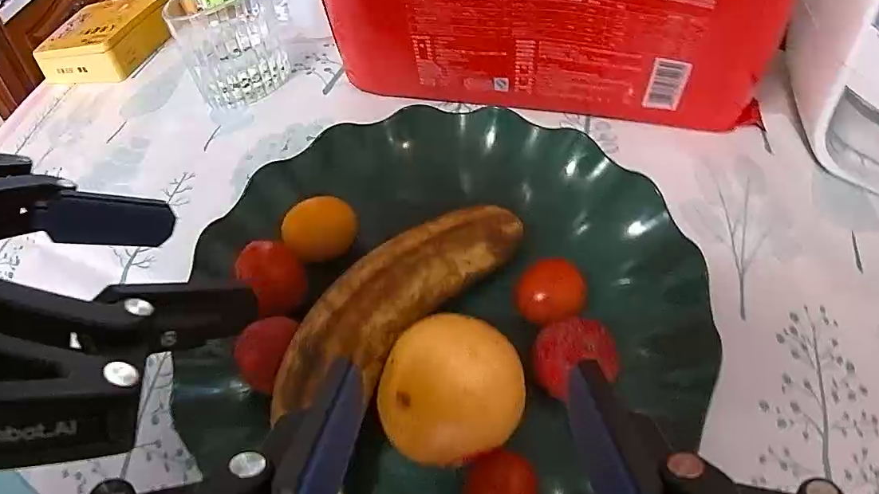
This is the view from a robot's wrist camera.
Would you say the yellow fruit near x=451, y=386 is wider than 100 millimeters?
No

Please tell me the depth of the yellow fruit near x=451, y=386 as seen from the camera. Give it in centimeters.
14.8

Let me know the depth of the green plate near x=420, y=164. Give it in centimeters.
26.0

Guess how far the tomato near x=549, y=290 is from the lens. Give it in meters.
0.197

